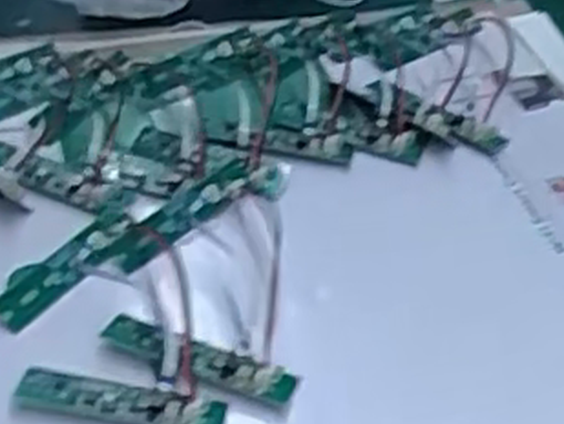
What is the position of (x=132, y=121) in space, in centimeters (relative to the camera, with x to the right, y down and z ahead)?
(-7.9, -4.8, 54.5)

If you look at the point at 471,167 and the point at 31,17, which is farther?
the point at 31,17

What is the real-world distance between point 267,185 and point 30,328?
5.51 inches

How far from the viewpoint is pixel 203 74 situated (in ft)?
1.870

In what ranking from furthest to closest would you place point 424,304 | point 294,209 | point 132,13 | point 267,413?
point 132,13
point 294,209
point 424,304
point 267,413

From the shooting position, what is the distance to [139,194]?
19.76 inches

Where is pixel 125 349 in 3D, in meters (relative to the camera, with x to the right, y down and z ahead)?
(-0.065, 0.057, 0.432)

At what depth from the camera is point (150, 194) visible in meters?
0.503

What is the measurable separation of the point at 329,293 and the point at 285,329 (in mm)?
31

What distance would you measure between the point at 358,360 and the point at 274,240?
6.6 centimetres

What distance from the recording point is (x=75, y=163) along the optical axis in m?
0.515

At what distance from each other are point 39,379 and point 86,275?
0.183 ft

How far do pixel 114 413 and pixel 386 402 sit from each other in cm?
11.0

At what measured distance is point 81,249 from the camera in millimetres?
467

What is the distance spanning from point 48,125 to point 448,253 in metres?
0.214

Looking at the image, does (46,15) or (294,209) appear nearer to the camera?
(294,209)

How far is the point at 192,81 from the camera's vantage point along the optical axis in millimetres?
568

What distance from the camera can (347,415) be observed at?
426mm

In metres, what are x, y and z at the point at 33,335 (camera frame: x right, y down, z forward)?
(-0.104, 0.051, 0.438)

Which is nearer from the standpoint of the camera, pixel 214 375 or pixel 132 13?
pixel 214 375

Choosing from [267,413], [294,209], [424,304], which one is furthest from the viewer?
[294,209]

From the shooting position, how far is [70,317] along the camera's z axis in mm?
444

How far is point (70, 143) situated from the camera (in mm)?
532
